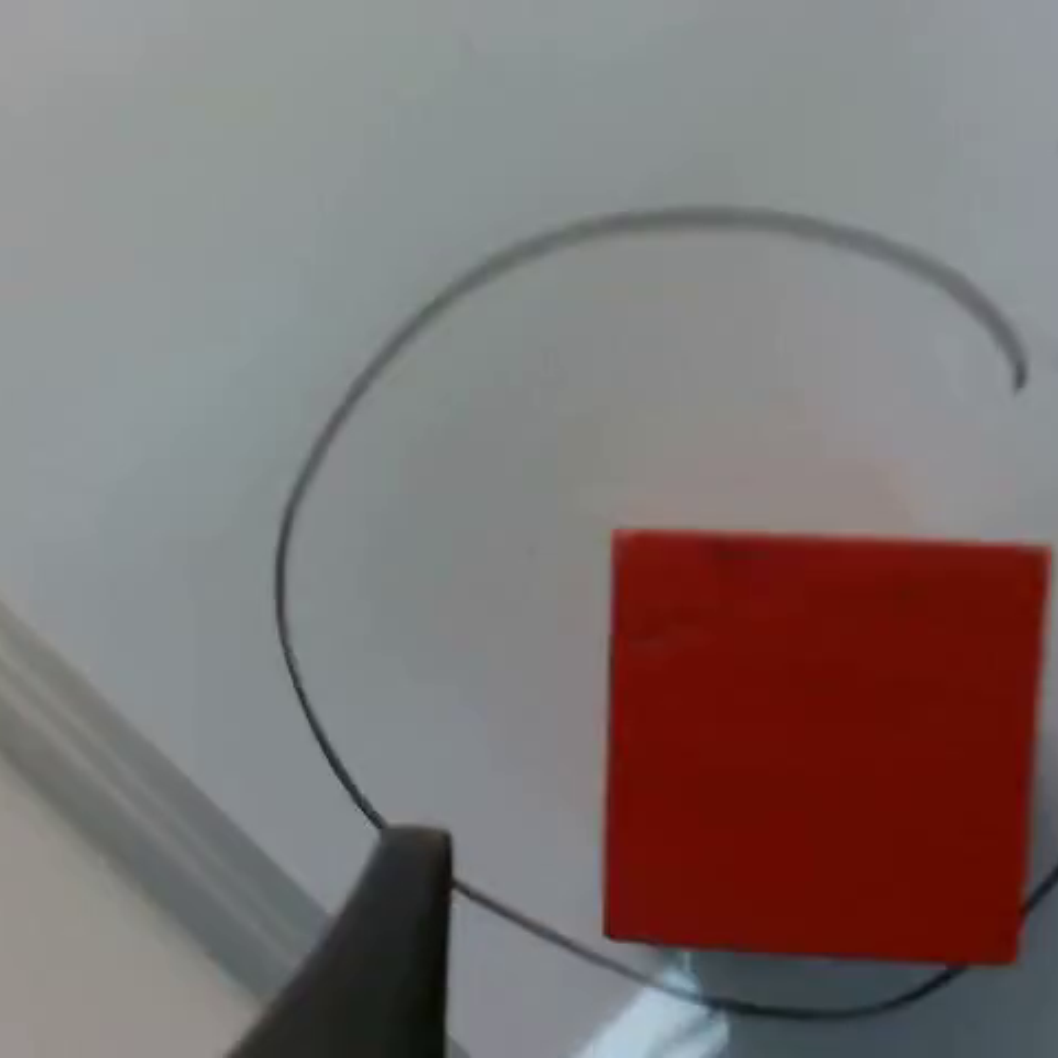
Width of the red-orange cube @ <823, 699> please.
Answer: 4.8 cm.
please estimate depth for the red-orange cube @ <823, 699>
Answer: 15.6 cm.
